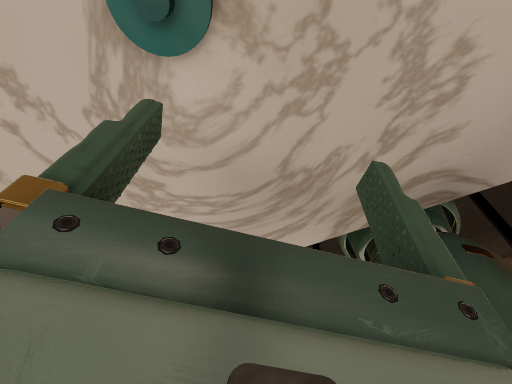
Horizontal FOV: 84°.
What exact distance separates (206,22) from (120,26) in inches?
3.72

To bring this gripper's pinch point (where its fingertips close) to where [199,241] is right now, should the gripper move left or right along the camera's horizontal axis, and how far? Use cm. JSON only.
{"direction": "left", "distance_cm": 1.8}

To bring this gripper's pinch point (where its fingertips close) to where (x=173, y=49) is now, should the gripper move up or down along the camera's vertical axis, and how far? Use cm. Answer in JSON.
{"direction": "up", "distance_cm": 13.7}

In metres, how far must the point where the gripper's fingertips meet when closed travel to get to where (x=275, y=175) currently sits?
0.28

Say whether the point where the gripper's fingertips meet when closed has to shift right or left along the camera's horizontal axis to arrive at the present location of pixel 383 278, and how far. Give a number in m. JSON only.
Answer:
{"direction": "right", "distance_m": 0.025}

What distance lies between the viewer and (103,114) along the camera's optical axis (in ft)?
1.25

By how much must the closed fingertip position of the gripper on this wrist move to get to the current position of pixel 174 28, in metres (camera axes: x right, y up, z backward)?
(-0.093, 0.153, -0.154)

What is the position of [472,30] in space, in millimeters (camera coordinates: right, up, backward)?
(227, 169, -297)

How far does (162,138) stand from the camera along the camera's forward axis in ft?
1.31

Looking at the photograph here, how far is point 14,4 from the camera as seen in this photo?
308 millimetres

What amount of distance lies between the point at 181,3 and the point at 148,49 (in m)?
0.06

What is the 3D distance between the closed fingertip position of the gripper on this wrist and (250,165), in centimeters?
26.8

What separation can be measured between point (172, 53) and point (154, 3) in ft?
0.17

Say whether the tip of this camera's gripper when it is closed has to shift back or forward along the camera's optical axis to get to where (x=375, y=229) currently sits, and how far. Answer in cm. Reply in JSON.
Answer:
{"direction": "back", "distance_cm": 1.9}

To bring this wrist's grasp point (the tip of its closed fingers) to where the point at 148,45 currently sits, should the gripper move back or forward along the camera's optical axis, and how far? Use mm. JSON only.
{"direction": "forward", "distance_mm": 166}

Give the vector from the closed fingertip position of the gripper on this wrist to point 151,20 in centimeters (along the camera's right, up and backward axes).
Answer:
(-11.1, 14.9, -13.4)

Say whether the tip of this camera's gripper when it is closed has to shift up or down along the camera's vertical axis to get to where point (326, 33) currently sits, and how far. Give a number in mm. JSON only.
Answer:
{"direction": "up", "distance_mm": 148}

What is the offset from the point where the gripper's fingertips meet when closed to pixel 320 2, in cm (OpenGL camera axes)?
(6.0, 17.1, -13.9)

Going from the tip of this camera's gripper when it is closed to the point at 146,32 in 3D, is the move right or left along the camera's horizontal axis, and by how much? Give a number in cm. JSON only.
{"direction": "left", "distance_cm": 12.5}

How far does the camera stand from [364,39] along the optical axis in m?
0.31
